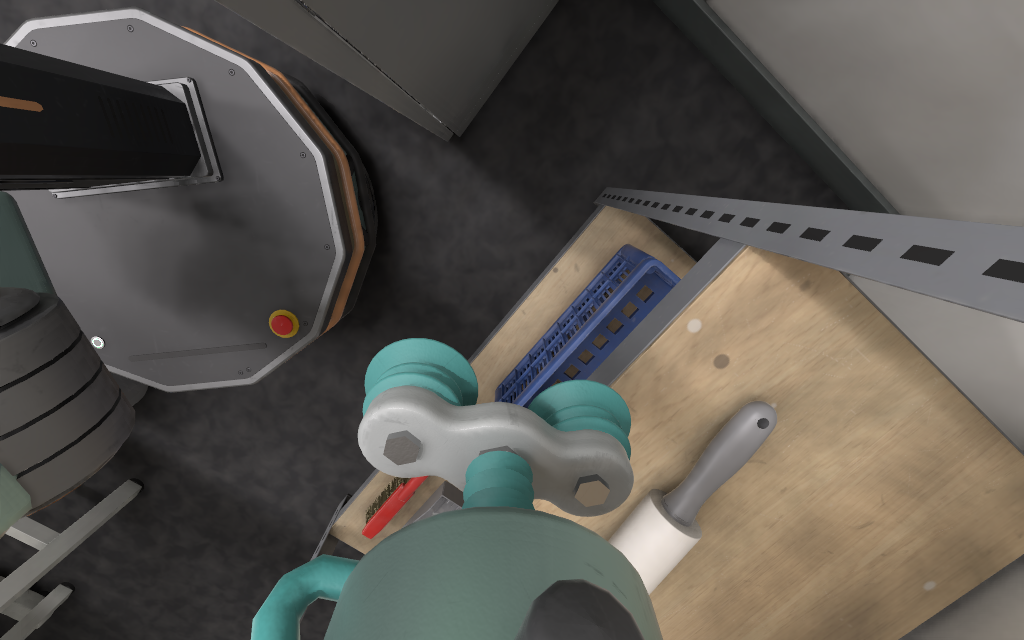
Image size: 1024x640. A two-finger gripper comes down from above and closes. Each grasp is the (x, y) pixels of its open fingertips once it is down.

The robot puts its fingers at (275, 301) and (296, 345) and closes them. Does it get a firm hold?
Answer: Yes

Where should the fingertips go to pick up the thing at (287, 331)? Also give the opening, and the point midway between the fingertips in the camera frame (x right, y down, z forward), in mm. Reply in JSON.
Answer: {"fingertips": [[271, 309], [295, 338]], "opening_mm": 57, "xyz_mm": [-367, 7, 705]}

